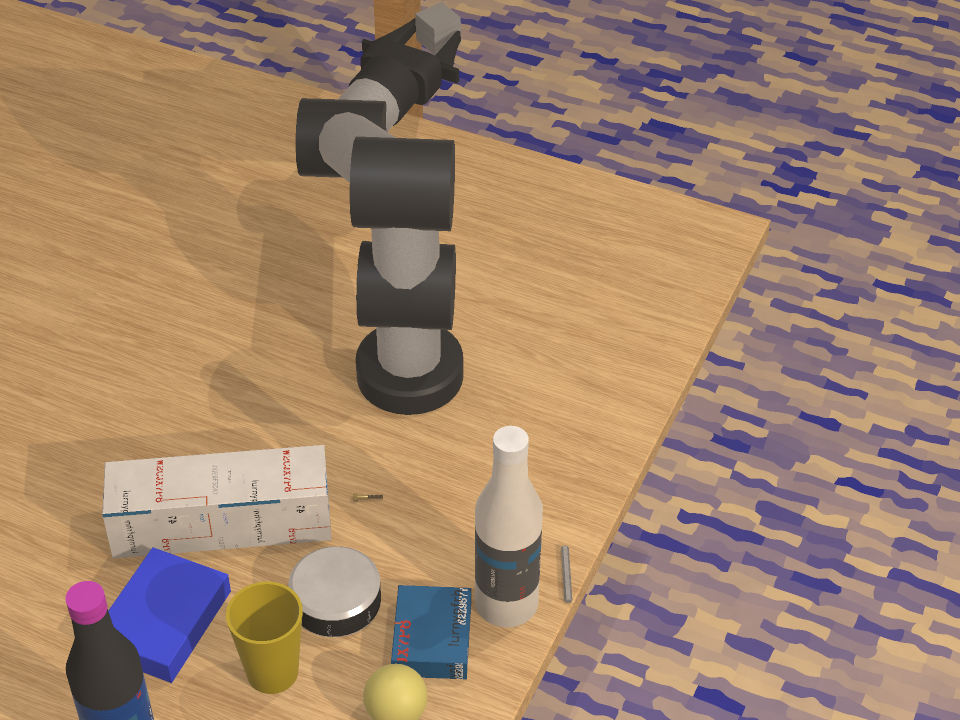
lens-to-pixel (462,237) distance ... 2.0 m
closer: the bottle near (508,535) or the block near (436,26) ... the bottle
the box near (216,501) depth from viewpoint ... 1.7 m
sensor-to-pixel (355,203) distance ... 1.6 m
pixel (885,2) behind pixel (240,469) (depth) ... 2.0 m
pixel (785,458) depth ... 2.8 m
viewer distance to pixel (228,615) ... 1.5 m
